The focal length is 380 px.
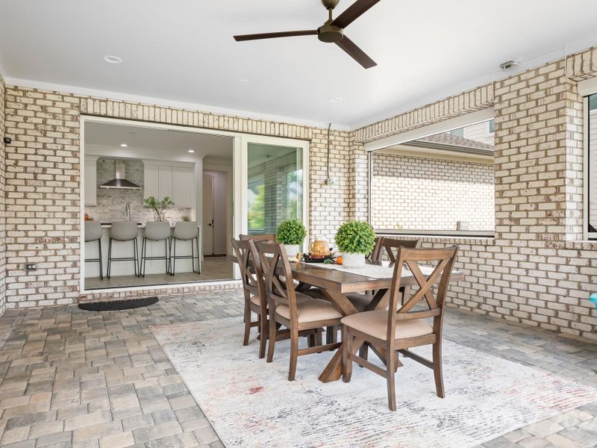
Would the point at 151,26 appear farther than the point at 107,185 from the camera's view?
No

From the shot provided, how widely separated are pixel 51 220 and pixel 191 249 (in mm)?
2913

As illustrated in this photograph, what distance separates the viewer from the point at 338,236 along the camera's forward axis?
2.79 metres

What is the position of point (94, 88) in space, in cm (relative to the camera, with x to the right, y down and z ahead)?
(-250, -166, 464)

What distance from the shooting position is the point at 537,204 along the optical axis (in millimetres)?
3719

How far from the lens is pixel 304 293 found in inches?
127

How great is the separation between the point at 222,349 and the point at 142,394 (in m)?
0.88

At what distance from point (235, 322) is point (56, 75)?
11.1 ft

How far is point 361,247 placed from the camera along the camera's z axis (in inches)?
106

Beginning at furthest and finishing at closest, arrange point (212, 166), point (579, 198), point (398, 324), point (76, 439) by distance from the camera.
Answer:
point (212, 166), point (579, 198), point (398, 324), point (76, 439)

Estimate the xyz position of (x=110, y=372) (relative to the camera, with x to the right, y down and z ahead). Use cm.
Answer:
(-125, 99, 253)

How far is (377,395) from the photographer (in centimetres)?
222

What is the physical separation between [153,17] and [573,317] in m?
4.38

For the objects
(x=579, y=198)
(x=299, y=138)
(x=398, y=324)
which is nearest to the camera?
(x=398, y=324)

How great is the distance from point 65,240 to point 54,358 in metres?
2.17

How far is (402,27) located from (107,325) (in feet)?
12.6

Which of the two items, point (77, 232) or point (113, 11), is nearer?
point (113, 11)

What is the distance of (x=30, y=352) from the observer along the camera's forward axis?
2.90 m

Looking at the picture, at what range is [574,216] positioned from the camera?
11.6 ft

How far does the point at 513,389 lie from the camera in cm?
231

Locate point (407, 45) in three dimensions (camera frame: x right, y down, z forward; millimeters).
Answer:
(998, -1644, 3518)

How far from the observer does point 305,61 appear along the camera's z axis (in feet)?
12.7

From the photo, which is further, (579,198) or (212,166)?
(212,166)
